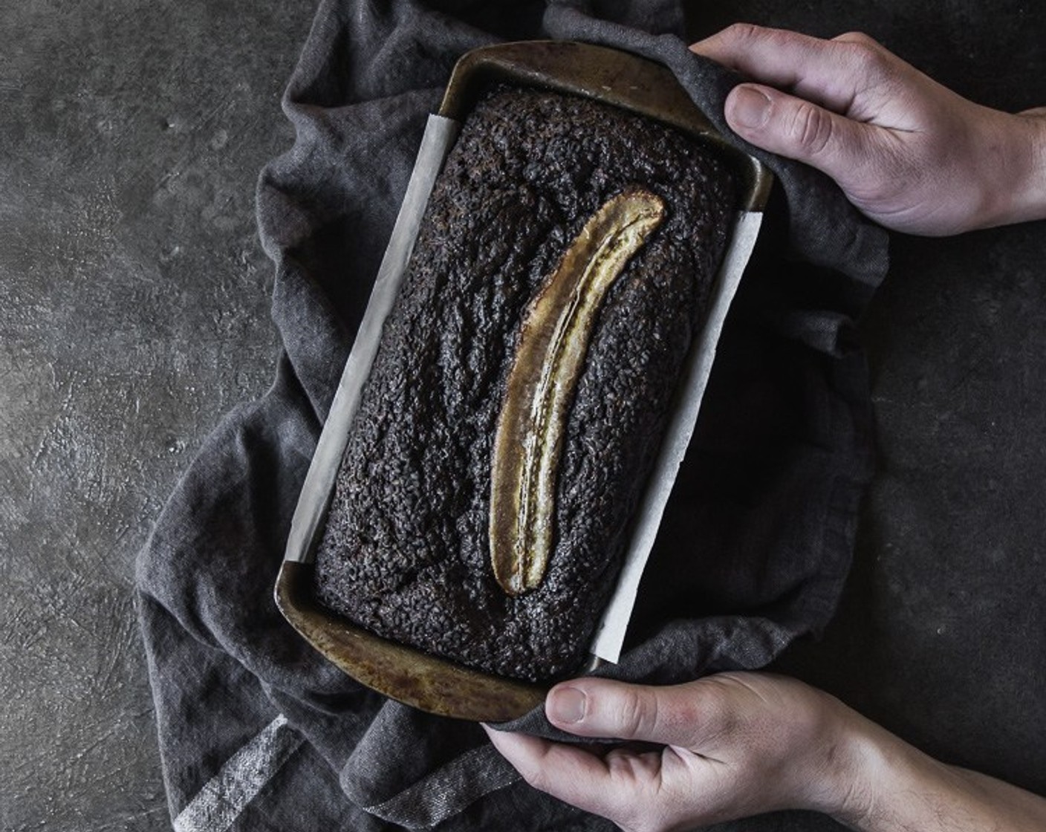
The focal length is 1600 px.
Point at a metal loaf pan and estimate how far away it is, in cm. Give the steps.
Position in the image: (458, 99)
Endpoints: (385, 690), (615, 51)
Size in the image = sqrt((615 - 385)^2 + (690 - 51)^2) = 679 px
Real size: about 26.2 cm
Distance from the camera = focal length * real size / size in the image = 1600 * 26.2 / 679 = 61.7 cm
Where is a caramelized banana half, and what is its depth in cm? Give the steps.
Position in the image: (556, 385)
Endpoints: (499, 583), (618, 194)
Size in the image = sqrt((618 - 499)^2 + (583 - 194)^2) = 407 px
Real size: about 15.5 cm
Distance from the camera = focal length * real size / size in the image = 1600 * 15.5 / 407 = 60.9 cm
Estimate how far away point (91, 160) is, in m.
0.701
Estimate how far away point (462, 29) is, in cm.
65.4
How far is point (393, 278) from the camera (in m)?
0.624
